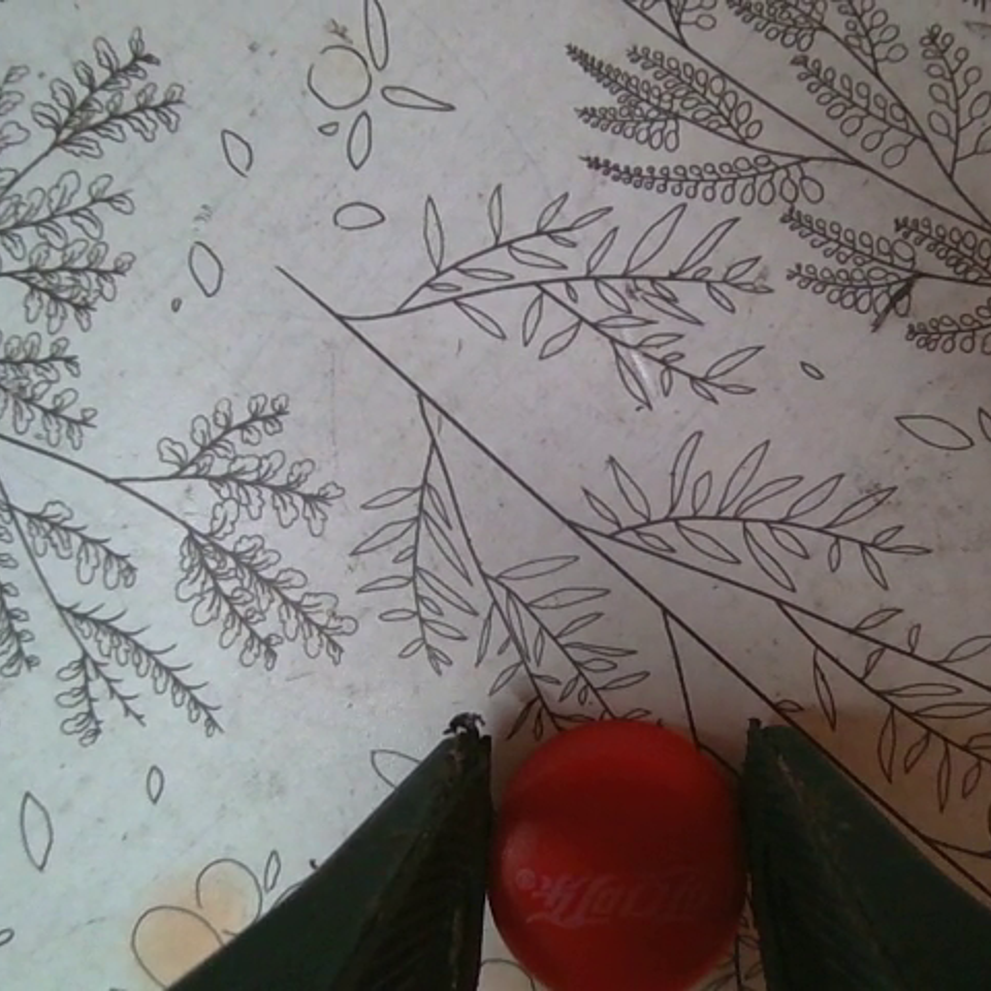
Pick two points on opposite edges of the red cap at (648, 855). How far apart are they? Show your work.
Real size ≈ 2.7 cm
Endpoints: (494, 855), (742, 855)
Size in the image = 742 − 494 = 248 px
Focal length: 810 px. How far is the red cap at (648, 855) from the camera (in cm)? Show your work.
Distance from the camera = focal length × real size / size in the image = 810 × 2.7 / 248 = 8.8 cm
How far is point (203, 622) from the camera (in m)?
0.102
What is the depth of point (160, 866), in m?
0.102
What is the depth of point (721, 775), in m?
0.097
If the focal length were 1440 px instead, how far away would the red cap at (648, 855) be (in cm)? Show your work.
Distance from the camera = focal length × real size / size in the image = 1440 × 2.7 / 248 = 15.7 cm
